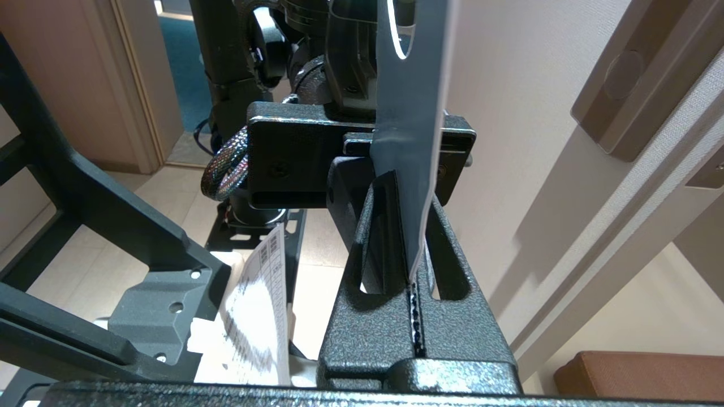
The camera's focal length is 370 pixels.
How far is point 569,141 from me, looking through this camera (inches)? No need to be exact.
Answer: 13 inches from the camera.
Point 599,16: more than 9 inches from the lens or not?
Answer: Yep.
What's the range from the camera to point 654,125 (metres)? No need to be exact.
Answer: Maybe 0.23 metres.
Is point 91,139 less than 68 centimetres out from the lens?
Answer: Nope.
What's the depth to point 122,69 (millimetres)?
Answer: 1289 millimetres from the camera.
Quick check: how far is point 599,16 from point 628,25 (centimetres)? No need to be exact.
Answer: Somewhere around 6 centimetres.
